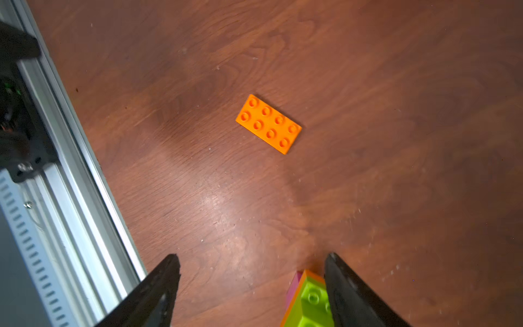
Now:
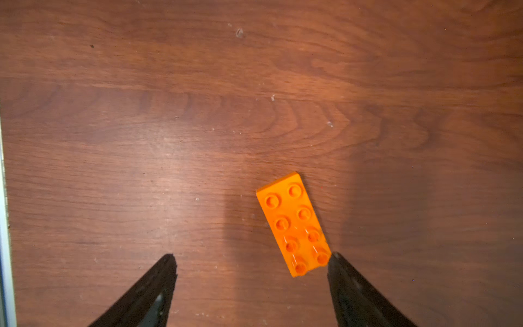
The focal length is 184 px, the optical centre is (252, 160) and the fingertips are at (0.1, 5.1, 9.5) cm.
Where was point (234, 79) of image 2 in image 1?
[195, 73]
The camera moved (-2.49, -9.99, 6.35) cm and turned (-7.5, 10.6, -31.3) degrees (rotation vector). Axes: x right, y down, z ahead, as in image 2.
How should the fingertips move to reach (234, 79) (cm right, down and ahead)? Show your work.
Match in image 1: (195, 73)
Lens distortion: small
Corrected for the turn = (195, 73) rotated by (7.5, -10.6, 31.3) degrees = (220, 7)
Shift in y = 7 - 79 = -72 px
Pixels from centre = 7 - 160 = -153 px
Depth = (focal length * move down - pixels from centre * move ahead) / shift = (184 * (-9.99) - (-153) * 6.35) / (-72) = (-1838.16 - (-971.55)) / (-72) = -866.61 / (-72) = 12.0 cm
Right of the camera ≈ -1.2 cm
Down from the camera ≈ -4.9 cm
From the fingertips = (right, down, depth) - fingertips = (-1.2, -4.9, 12.0) - (0.1, 5.1, 9.5) = (-1.3, -10.0, 2.5) cm
Would closing now pinch that exact spot? no
